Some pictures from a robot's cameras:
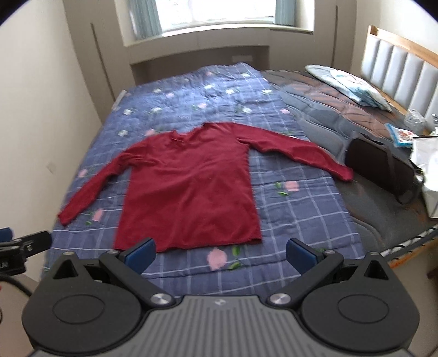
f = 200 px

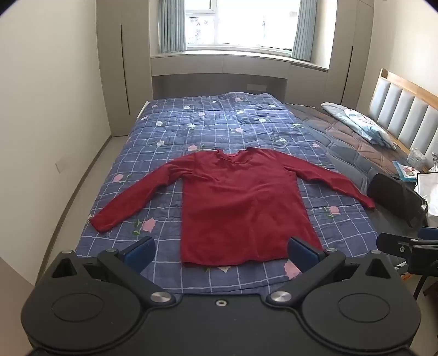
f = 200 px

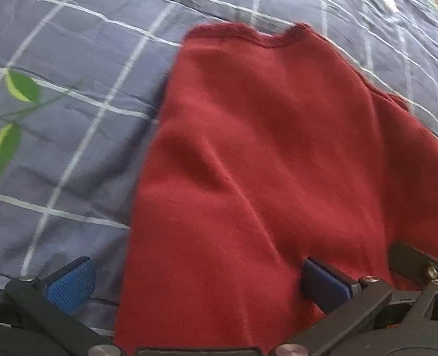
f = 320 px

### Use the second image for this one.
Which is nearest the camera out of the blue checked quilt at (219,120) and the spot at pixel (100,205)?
the spot at pixel (100,205)

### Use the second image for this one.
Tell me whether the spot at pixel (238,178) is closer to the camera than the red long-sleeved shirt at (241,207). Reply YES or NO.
NO

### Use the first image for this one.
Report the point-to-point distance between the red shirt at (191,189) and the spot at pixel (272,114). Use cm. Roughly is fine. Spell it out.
fifty centimetres

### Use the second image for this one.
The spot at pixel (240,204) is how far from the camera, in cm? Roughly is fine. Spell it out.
sixty-one centimetres

